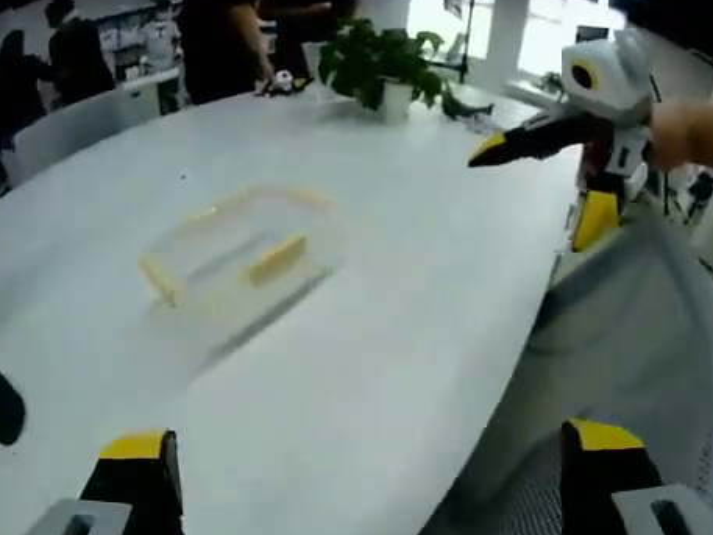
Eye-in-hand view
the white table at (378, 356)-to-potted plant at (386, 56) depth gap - 428 mm
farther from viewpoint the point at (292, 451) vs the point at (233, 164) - the point at (233, 164)
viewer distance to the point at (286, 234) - 412 mm
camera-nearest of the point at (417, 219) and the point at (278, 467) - the point at (278, 467)
